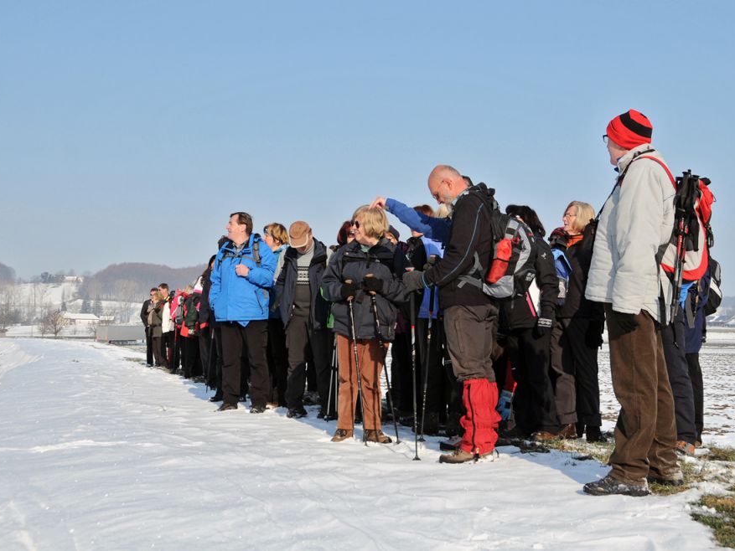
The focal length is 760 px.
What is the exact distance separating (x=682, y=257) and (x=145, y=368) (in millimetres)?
17027

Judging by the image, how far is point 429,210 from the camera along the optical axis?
28.0 feet

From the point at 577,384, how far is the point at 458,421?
47.9 inches

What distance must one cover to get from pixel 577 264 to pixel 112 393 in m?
7.58

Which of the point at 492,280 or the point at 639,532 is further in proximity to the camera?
the point at 492,280

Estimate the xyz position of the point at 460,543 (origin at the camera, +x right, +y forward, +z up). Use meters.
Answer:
(0.45, 3.69, -1.30)

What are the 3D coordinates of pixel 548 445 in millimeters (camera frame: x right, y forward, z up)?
(1558, 6502, -1460)

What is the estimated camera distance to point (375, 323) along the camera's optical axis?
6.84 m

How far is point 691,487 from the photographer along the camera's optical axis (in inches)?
184

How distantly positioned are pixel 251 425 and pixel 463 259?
11.0ft

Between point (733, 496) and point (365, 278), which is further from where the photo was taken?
point (365, 278)

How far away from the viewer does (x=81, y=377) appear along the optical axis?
50.8 feet

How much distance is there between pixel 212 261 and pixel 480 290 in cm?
572

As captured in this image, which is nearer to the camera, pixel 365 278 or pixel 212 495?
pixel 212 495

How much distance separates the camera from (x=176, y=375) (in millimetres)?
17129

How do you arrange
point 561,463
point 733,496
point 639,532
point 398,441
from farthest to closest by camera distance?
point 398,441 → point 561,463 → point 733,496 → point 639,532

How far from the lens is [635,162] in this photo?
4.63 metres

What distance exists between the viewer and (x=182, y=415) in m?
8.76

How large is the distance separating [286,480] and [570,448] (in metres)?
2.56

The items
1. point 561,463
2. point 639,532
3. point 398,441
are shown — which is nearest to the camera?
point 639,532

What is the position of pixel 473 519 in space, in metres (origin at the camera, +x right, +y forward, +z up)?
(0.57, 4.08, -1.32)

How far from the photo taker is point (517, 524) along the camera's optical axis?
3.98 meters

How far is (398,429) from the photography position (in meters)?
7.81
